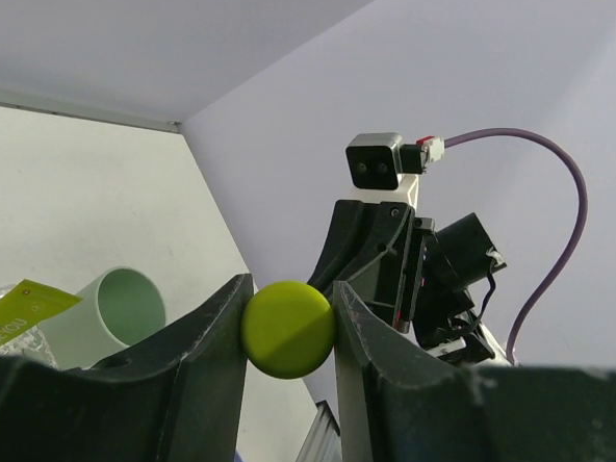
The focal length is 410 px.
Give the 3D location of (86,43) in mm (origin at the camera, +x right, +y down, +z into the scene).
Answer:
(-298, -253, 548)

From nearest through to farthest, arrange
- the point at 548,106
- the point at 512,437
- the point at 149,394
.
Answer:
the point at 512,437, the point at 149,394, the point at 548,106

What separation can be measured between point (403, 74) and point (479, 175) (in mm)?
251

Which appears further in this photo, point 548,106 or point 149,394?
point 548,106

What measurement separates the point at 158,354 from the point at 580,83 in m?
0.898

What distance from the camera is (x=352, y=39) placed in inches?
33.05

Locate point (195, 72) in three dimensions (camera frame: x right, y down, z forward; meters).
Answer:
(-0.209, -0.294, 0.759)

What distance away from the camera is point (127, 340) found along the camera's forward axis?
1.410 feet

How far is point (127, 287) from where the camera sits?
0.430 meters

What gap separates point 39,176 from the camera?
0.527 metres

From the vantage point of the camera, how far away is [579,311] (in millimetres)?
790

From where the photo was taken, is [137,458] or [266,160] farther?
[266,160]

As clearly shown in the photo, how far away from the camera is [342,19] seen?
833mm

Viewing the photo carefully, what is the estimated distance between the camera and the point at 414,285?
0.307m

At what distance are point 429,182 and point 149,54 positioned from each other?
1.840 feet

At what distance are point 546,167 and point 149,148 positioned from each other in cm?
75.9

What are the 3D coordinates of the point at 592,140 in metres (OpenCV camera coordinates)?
(0.523, -0.165, 0.751)

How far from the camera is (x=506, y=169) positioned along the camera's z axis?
796mm

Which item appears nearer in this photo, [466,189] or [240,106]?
[466,189]

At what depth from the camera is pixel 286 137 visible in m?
0.899

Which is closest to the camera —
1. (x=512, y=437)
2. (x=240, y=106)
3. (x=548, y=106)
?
(x=512, y=437)

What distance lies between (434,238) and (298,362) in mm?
288

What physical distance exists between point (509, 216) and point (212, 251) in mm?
593
